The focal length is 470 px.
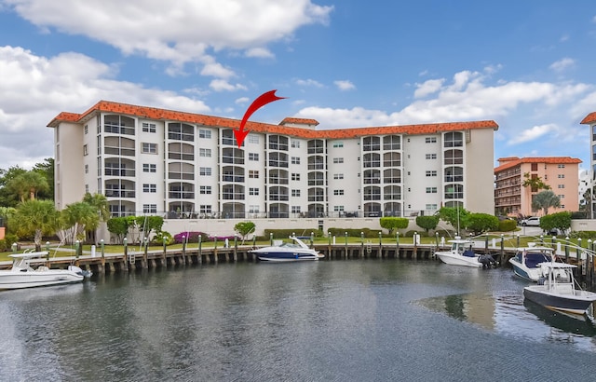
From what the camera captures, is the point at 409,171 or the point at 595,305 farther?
the point at 409,171

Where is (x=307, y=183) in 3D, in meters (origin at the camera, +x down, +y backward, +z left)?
(-1.34, -79.81, -1.66)

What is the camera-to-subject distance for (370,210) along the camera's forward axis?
7712 centimetres

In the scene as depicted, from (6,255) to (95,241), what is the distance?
15.3m

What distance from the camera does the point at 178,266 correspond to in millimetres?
48625

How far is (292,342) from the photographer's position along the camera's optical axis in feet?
70.7

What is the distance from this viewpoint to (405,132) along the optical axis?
75.9 m

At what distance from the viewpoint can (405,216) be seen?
242 ft

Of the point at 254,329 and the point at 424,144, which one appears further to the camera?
the point at 424,144

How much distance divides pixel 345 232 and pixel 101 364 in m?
51.4

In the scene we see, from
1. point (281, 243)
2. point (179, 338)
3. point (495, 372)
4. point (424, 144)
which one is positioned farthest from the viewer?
point (424, 144)

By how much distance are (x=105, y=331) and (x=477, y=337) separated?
18.1 m

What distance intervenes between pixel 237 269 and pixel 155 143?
27199 millimetres

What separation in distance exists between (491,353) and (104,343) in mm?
17047

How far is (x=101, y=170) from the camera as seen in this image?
5997cm

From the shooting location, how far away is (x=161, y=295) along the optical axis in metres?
32.6

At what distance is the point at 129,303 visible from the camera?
98.7 ft

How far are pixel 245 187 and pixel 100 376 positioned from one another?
55.4 m

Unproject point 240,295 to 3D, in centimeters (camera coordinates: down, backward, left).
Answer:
(726, -3256, 397)

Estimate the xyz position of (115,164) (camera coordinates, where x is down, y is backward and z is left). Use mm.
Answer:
(-3472, -61469, 23941)

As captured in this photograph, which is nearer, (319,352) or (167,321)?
(319,352)

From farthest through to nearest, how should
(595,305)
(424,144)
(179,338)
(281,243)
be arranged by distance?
(424,144), (281,243), (595,305), (179,338)

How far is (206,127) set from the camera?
69812 millimetres
